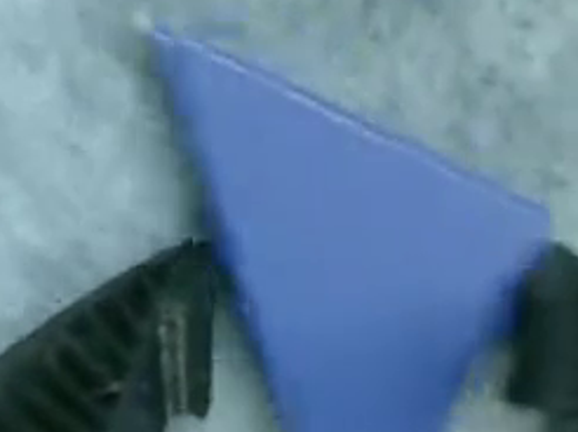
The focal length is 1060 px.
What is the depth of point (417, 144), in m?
0.12
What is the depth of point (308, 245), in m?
0.11
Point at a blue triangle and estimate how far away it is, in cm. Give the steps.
Location: (377, 259)
Opposite edges: (247, 323), (549, 219)
Size in pixels = √((549 − 247)² + (323 − 219)²) = 319 px
Actual size ≈ 3.4 cm
Depth = focal length × actual size ÷ size in pixels = 1060 × 3.4 ÷ 319 = 11.3 cm
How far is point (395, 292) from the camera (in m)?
0.11
